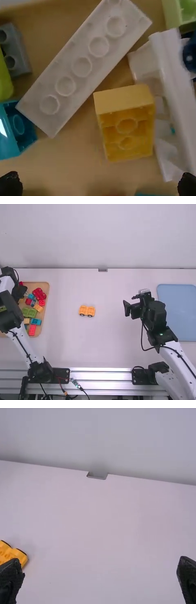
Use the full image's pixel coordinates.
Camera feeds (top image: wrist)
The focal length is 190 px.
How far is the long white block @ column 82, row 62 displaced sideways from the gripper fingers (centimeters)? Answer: From here, 1.1 centimeters left.
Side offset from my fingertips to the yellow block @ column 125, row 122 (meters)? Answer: Maybe 0.015 meters right.
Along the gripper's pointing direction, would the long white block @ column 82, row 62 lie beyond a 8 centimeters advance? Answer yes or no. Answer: No
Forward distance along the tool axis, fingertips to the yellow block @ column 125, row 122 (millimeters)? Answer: I'd say 25 millimeters.
